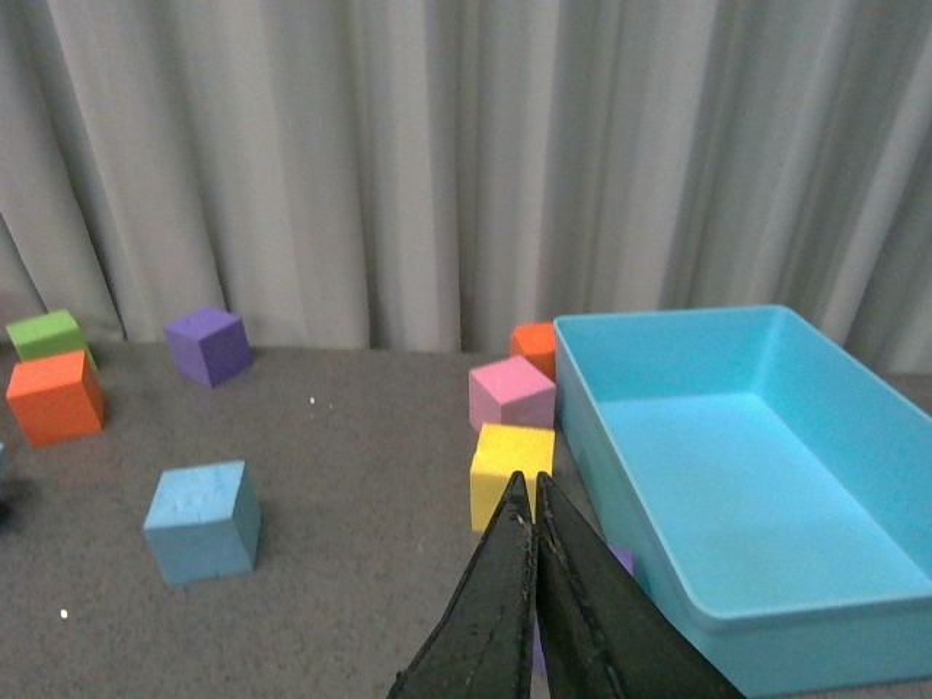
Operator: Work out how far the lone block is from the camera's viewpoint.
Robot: Roughly 386 mm
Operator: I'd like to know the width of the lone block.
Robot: Roughly 81 mm
